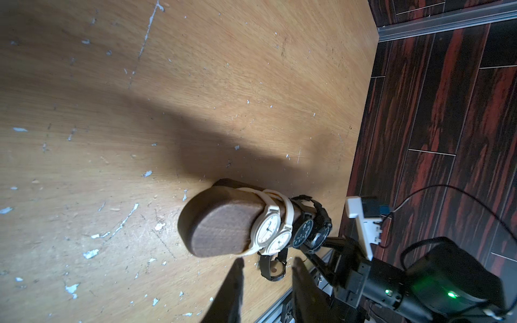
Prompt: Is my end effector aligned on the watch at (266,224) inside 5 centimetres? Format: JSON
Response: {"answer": true}

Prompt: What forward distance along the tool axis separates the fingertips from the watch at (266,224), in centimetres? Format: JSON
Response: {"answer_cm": 5.8}

